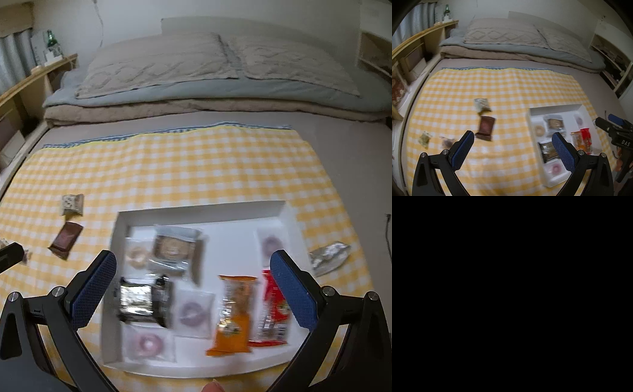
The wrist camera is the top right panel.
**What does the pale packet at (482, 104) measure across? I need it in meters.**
0.060 meters

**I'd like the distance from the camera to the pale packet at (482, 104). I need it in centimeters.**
36.8 centimeters

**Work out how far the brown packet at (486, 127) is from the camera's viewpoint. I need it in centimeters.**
32.7 centimeters

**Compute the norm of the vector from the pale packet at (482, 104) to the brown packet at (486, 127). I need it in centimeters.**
9.3 centimeters

